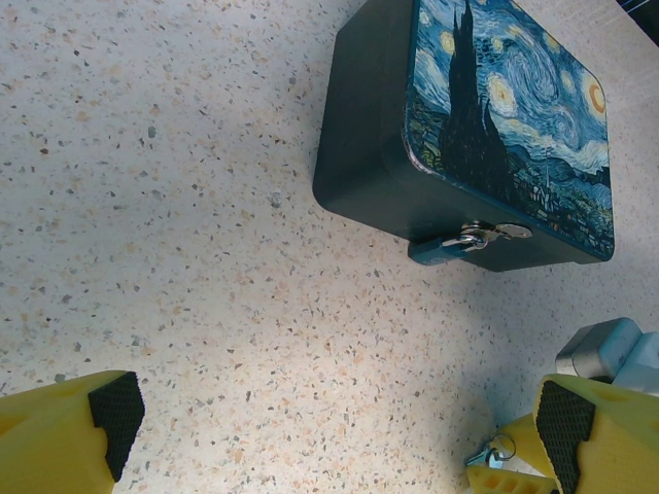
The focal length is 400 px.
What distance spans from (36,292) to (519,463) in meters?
0.294

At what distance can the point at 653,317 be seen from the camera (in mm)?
432

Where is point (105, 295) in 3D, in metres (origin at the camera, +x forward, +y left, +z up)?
(0.155, 0.087, -0.019)

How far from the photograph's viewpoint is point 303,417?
19.1 cm

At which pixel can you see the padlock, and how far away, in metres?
(441,247), 0.228 metres

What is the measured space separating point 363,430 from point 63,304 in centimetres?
15.2

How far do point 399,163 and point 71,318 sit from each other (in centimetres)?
13.8

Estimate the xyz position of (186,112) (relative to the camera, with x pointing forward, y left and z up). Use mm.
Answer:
(186, 67, 62)

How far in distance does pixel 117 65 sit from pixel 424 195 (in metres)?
0.146

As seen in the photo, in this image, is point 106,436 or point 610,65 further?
point 610,65

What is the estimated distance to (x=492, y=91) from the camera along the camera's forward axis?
19.4 cm

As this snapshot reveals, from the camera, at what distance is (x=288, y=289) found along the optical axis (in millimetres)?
199

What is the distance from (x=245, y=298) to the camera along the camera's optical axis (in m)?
0.186

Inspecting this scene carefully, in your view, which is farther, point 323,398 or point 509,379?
point 509,379

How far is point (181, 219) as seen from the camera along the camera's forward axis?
0.176 metres

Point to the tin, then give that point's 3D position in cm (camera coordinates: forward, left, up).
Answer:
(371, 134), at (17.6, -1.8, 4.9)

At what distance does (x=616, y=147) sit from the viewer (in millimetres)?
459

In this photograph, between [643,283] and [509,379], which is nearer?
[509,379]

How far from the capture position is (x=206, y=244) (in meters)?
0.181
